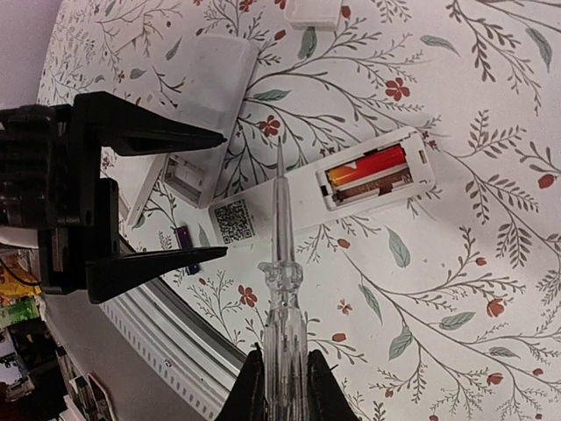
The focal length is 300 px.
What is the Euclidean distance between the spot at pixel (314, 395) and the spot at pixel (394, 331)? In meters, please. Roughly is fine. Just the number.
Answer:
0.13
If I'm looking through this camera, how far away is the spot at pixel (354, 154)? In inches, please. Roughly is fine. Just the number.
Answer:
6
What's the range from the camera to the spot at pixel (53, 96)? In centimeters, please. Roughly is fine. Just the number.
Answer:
40
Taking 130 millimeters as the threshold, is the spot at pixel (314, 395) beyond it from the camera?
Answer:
no
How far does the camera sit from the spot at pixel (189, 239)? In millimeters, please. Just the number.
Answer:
255
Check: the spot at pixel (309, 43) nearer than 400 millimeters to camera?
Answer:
yes
